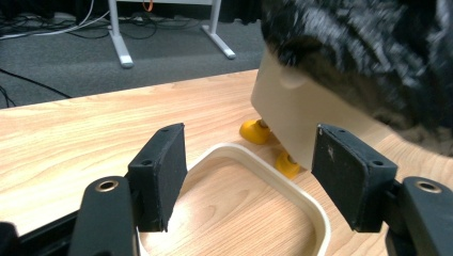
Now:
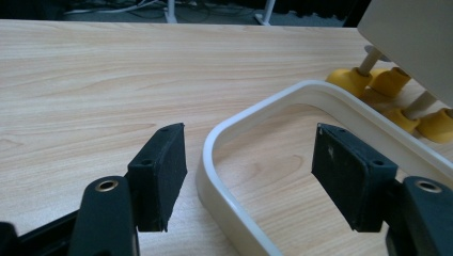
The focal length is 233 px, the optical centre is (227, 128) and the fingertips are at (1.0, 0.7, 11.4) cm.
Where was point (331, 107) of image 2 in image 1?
[239, 158]
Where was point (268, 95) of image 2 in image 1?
[192, 156]
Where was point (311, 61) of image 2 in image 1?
[230, 111]
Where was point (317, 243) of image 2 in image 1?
out of view
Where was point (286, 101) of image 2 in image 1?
[205, 159]
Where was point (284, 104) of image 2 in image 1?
[203, 161]
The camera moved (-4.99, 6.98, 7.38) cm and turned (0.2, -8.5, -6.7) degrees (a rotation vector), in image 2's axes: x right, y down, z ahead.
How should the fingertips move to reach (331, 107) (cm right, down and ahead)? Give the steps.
Same point in image 1: (239, 158)
Lens distortion: small
With the camera's turn undone = (239, 158) rotated by (-0.2, 8.5, 6.7) degrees = (270, 163)
Shift in x = 270 - 331 = -61 px
Pixels from centre = 270 - 227 = 43 px
Depth = (focal length * move right - pixels from centre * move ahead) / shift = (233 * (-4.99) - 43 * 7.38) / (-61) = (-1162.67 - 317.34) / (-61) = -1480.01 / (-61) = 24.3 cm
Right of the camera ≈ 11.0 cm
Down from the camera ≈ -2.3 cm
From the fingertips = (right, down, depth) - fingertips = (11.0, -2.3, 24.3) - (1.0, 0.7, 11.4) = (10.0, -3.0, 12.9) cm
Would closing now pinch that exact spot? no
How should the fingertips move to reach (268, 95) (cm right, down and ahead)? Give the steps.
Same point in image 1: (192, 156)
Lens distortion: small
With the camera's turn undone = (192, 156) rotated by (-0.2, 8.5, 6.7) degrees = (224, 154)
Shift in y = 154 - 95 = 59 px
Pixels from centre = 154 - 128 = 26 px
Depth = (focal length * move down - pixels from centre * move ahead) / shift = (233 * 6.98 - 26 * 7.38) / 59 = (1626.34 - 191.88) / 59 = 1434.46 / 59 = 24.3 cm
Right of the camera = (x - centre x) * depth / focal length = (268 - 227) * 24.3 / 233 = 4.3 cm
Down from the camera = (y - centre y) * depth / focal length = (95 - 128) * 24.3 / 233 = -3.4 cm
From the fingertips = (right, down, depth) - fingertips = (4.3, -3.4, 24.3) - (1.0, 0.7, 11.4) = (3.3, -4.1, 12.9) cm
Would closing now pinch that exact spot? no
